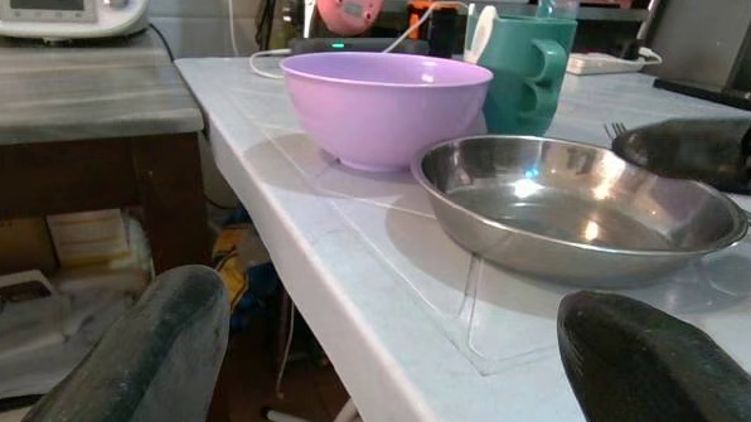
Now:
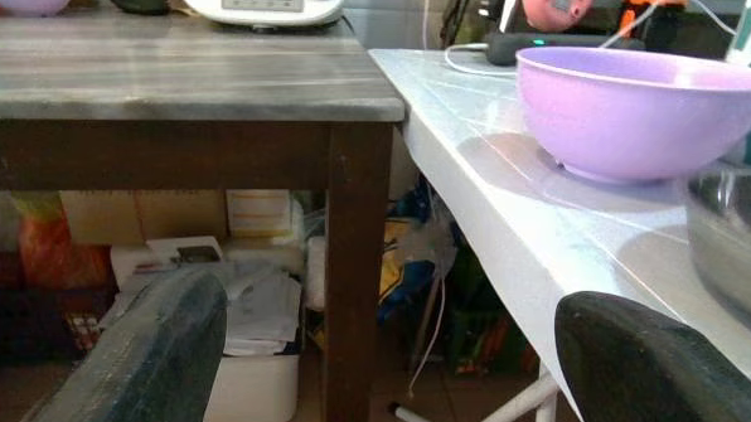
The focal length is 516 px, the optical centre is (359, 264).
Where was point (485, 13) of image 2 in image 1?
[288, 19]
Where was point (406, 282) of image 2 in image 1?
[253, 287]
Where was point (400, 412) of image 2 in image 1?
[271, 414]
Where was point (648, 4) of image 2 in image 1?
[426, 8]
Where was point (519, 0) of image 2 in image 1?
[316, 7]
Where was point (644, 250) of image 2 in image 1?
[393, 227]
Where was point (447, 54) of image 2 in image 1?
[252, 61]
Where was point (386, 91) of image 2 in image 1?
[185, 101]
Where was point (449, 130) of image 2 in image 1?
[241, 136]
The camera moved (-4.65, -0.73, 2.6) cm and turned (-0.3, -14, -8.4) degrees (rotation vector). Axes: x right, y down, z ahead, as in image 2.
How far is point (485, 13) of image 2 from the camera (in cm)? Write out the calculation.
Same point in image 1: (288, 19)
Lens distortion: small
With the camera's turn undone = (288, 19) rotated by (0.3, 14, 8.4) degrees = (451, 16)
Shift in x = 451 - 485 = -34 px
Pixels from centre = 451 - 359 = 92 px
Depth = (focal length * move right - pixels from centre * move ahead) / shift = (516 * (-4.65) - 92 * 2.6) / (-34) = (-2399.4 - 239.2) / (-34) = -2638.6 / (-34) = 77.6 cm
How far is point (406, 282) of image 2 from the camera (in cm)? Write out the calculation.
Same point in image 1: (253, 287)
Lens distortion: small
With the camera's turn undone = (253, 287) rotated by (0.3, 14, 8.4) degrees = (378, 278)
Shift in x = 378 - 406 = -28 px
Pixels from centre = 378 - 359 = 19 px
Depth = (focal length * move right - pixels from centre * move ahead) / shift = (516 * (-4.65) - 19 * 2.6) / (-28) = (-2399.4 - 49.4) / (-28) = -2448.8 / (-28) = 87.5 cm
